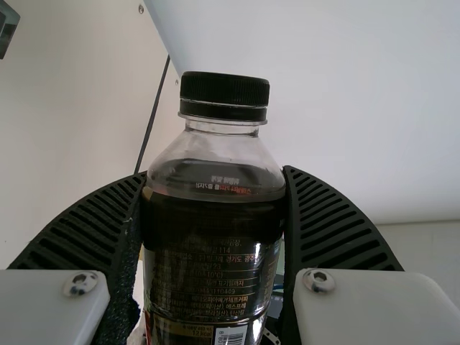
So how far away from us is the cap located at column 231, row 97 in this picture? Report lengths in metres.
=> The cap located at column 231, row 97 sits about 0.102 metres away.
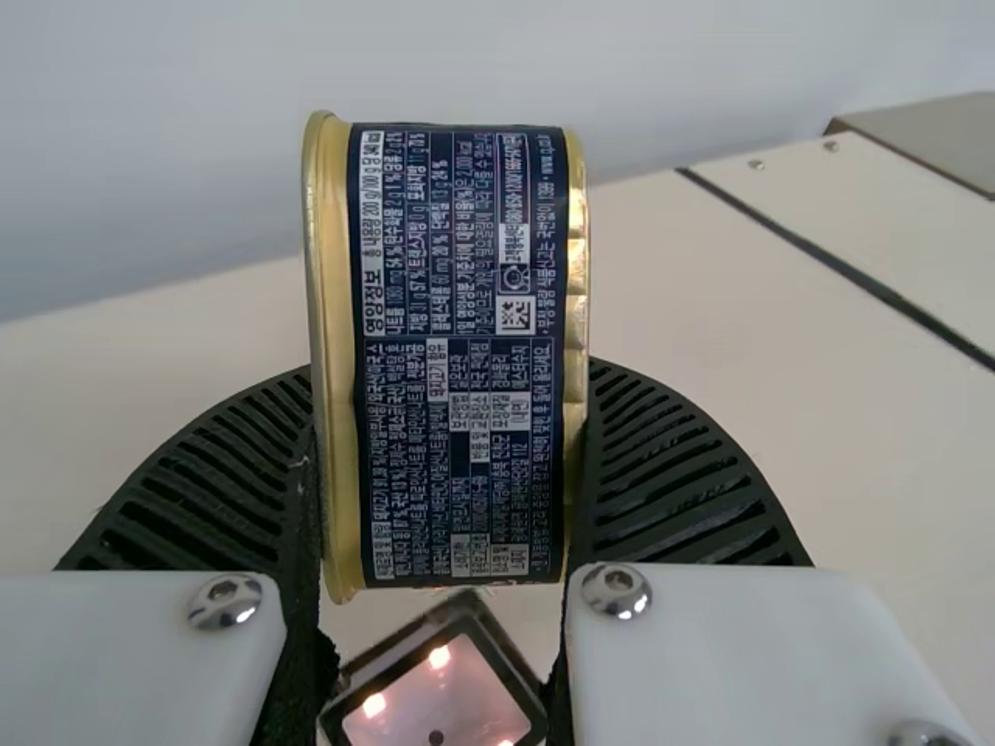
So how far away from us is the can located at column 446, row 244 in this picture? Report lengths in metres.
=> The can located at column 446, row 244 sits about 0.101 metres away.
